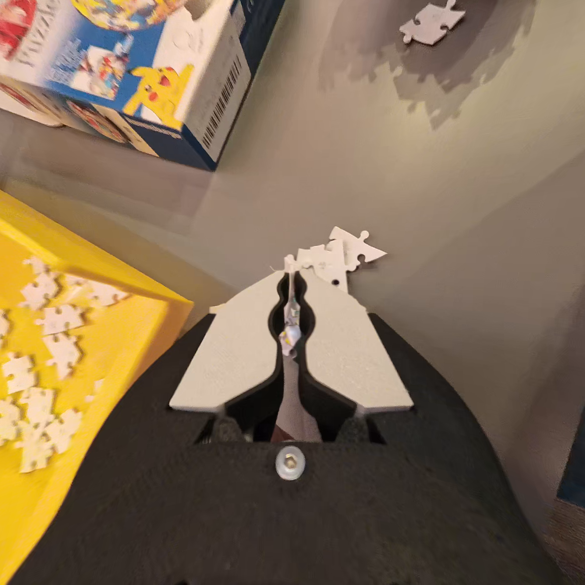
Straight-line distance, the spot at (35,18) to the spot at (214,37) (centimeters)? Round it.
That's roughly 14 centimeters.
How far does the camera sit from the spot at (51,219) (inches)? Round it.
Depth: 9 inches.
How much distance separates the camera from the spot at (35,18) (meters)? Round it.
That's 0.18 meters.
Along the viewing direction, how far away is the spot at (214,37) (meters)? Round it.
Maybe 0.15 meters.
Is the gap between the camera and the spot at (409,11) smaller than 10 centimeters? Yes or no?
no
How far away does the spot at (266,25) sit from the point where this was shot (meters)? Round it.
Approximately 0.19 meters.
